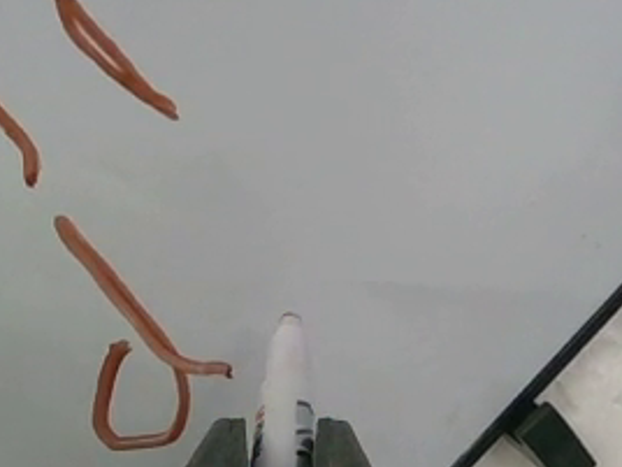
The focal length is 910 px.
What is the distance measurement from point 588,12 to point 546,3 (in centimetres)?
1.4

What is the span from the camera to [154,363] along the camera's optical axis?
0.702 ft

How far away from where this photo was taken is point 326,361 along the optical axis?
0.766ft

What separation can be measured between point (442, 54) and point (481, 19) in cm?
1.3

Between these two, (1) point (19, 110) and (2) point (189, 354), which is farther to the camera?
(2) point (189, 354)

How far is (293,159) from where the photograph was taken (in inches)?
8.33

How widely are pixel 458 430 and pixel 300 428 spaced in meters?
0.13

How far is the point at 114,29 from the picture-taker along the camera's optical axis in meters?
0.19

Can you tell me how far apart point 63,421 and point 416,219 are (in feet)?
0.32

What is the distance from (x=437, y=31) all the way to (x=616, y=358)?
0.13m

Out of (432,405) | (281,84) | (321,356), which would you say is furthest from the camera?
(432,405)

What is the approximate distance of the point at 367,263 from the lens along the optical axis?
22.9 centimetres

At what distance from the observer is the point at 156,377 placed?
0.21 m

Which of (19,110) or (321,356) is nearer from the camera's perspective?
(19,110)

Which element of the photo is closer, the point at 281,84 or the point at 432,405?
the point at 281,84

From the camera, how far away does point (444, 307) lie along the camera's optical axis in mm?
244

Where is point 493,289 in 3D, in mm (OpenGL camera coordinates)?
(50, -15, -248)

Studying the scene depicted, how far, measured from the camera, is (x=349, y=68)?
21.0 centimetres

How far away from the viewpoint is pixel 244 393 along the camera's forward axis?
227 mm

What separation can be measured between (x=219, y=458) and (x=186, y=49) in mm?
98

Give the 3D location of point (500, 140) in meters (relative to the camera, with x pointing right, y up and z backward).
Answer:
(0.048, 0.023, -0.233)

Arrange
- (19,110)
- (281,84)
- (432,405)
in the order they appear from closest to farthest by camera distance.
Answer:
1. (19,110)
2. (281,84)
3. (432,405)

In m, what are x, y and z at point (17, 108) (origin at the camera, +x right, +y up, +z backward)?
(-0.058, 0.024, -0.184)
